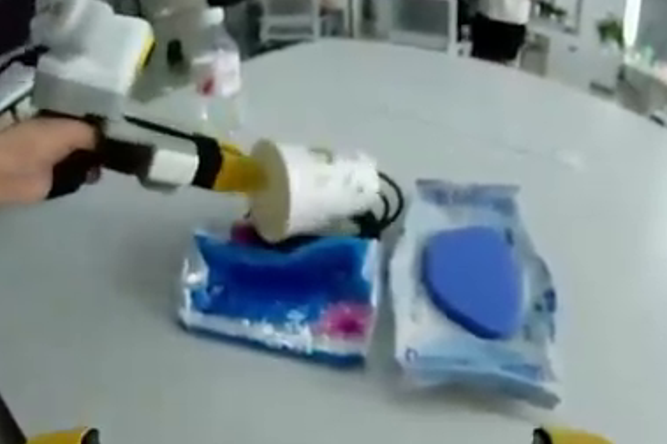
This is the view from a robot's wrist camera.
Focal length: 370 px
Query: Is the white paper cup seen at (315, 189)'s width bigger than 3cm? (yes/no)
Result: Yes.
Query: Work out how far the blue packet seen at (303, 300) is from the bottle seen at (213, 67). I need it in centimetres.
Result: Roughly 32.5cm.
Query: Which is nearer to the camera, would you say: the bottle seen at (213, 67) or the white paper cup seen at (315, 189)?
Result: The white paper cup, it seems.
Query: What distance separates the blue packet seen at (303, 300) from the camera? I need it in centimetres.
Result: Roughly 24.6cm from the viewpoint.
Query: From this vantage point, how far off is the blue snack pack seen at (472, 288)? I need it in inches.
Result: I'd estimate 9.6in.
